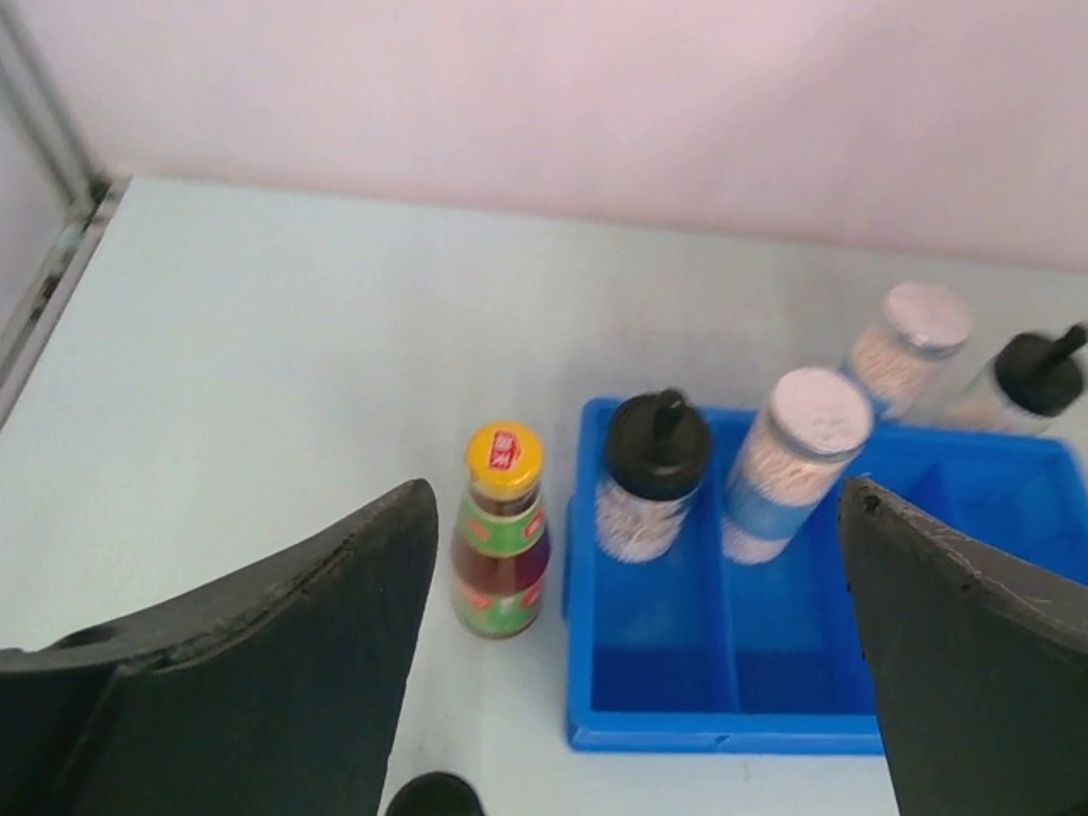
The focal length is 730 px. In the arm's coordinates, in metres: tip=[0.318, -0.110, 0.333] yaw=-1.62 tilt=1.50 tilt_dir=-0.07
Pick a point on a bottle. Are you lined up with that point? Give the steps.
Bottle: pixel (504, 536)
Going straight down, the gripper lands at: (542, 769)
Gap right in the image ≈ -0.032 m
Gap up in the image ≈ 0.077 m
Image right, in the arm's axes = (cos(yaw), sin(yaw)) = (cos(-1.62), sin(-1.62)) = (-0.049, -0.999)
Image up, in the arm's axes = (-sin(yaw), cos(yaw)) = (0.999, -0.049)
Move = gap right · image right + gap up · image up = -0.032 · (-0.049, -0.999) + 0.077 · (0.999, -0.049) = (0.078, 0.028) m
New position = tip + move = (0.318, -0.110) + (0.078, 0.028) = (0.396, -0.082) m
Length of the move = √(0.078² + 0.028²) = 0.083 m
Lined up (within 0.02 m)? 0.083 ≥ 0.02, so no
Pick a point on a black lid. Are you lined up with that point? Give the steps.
Black lid: pixel (658, 434)
Going straight down, the gripper lands at: (542, 769)
Gap right in the image ≈ 0.047 m
Gap up in the image ≈ 0.151 m
Image right, in the arm's axes = (cos(yaw), sin(yaw)) = (cos(-1.62), sin(-1.62)) = (-0.049, -0.999)
Image up, in the arm's axes = (-sin(yaw), cos(yaw)) = (0.999, -0.049)
Move = gap right · image right + gap up · image up = 0.047 · (-0.049, -0.999) + 0.151 · (0.999, -0.049) = (0.149, -0.054) m
New position = tip + move = (0.318, -0.110) + (0.149, -0.054) = (0.467, -0.164) m
Length of the move = √(0.149² + (-0.054)²) = 0.158 m
Lined up (within 0.02 m)? 0.158 ≥ 0.02, so no
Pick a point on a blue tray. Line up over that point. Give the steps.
Blue tray: pixel (718, 667)
Going straight down, the gripper lands at: (542, 769)
Gap right in the image ≈ 0.097 m
Gap up in the image ≈ 0.051 m
Image right, in the arm's axes = (cos(yaw), sin(yaw)) = (cos(-1.62), sin(-1.62)) = (-0.049, -0.999)
Image up, in the arm's axes = (-sin(yaw), cos(yaw)) = (0.999, -0.049)
Move = gap right · image right + gap up · image up = 0.097 · (-0.049, -0.999) + 0.051 · (0.999, -0.049) = (0.046, -0.099) m
New position = tip + move = (0.318, -0.110) + (0.046, -0.099) = (0.364, -0.209) m
Length of the move = √(0.046² + (-0.099)²) = 0.109 m
Lined up already (within 0.02 m)? 0.109 ≥ 0.02, so no
